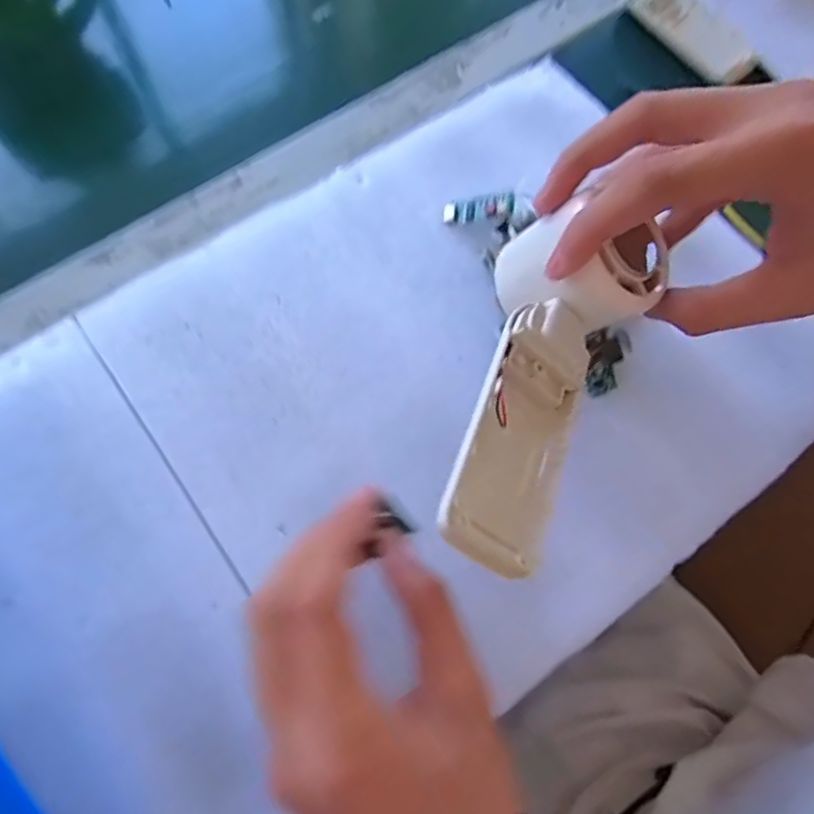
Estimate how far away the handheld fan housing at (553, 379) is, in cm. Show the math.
Endpoints: (652, 219), (488, 568)
Actual size ≈ 15.2 cm
Size in the image = sqrt((652 - 488)^2 + (568 - 219)^2) = 386 px
Focal length ≈ 580 px
Distance from the camera = focal length * actual size / size in the image = 580 * 15.2 / 386 = 22.8 cm
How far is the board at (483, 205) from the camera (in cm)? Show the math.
Endpoints: (442, 213), (515, 204)
Actual size ≈ 4.0 cm
Size in the image = sqrt((515 - 442)^2 + (213 - 204)^2) = 74 px
Distance from the camera = focal length * actual size / size in the image = 580 * 4.0 / 74 = 31.4 cm
